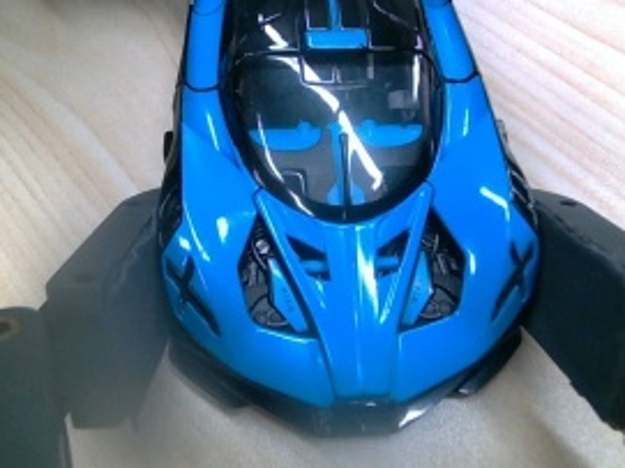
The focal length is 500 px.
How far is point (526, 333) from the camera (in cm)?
9.4
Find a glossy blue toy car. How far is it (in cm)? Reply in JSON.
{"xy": [349, 236], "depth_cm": 7.5}
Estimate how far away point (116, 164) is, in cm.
12.2
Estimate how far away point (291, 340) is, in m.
0.070
